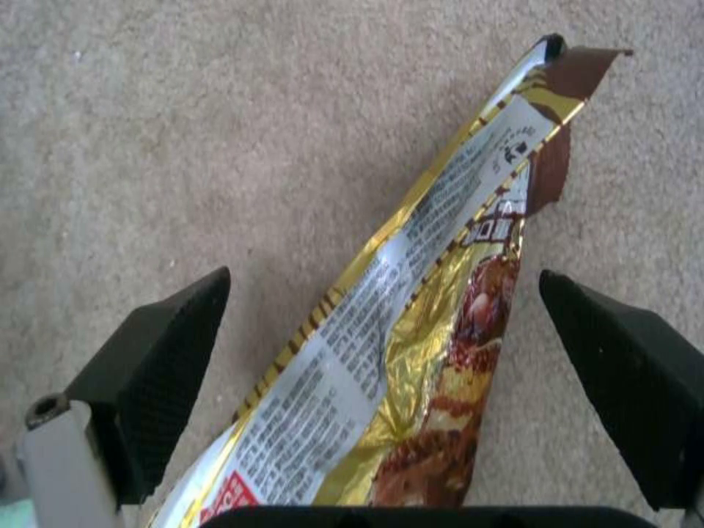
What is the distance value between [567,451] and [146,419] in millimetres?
150

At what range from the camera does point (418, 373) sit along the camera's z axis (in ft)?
0.429

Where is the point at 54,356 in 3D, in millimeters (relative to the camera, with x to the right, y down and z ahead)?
(-126, 30, 150)

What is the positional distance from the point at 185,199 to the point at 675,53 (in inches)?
8.74

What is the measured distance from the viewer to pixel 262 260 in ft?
0.503

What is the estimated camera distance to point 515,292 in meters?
0.149

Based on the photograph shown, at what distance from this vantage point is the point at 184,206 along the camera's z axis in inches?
6.14

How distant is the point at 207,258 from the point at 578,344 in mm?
138

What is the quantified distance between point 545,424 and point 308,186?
0.123 metres

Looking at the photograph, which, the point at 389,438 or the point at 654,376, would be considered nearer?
the point at 654,376

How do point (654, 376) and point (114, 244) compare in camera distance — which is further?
point (114, 244)

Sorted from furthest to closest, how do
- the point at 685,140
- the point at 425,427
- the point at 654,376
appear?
the point at 685,140
the point at 425,427
the point at 654,376

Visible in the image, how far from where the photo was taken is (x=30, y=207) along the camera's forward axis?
156 millimetres

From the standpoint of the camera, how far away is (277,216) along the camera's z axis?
0.155 metres

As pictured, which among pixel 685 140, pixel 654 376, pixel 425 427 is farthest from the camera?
pixel 685 140

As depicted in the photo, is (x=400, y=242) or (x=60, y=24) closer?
(x=400, y=242)

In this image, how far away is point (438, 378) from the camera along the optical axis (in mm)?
130

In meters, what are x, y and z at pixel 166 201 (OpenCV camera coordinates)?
(-0.082, -0.020, 0.156)

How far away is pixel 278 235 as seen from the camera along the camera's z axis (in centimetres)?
15.4

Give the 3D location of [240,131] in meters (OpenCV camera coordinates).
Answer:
(-0.050, -0.043, 0.159)

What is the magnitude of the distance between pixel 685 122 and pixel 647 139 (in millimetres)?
18

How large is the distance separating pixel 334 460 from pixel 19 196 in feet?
0.529

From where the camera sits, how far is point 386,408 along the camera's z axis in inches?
5.30
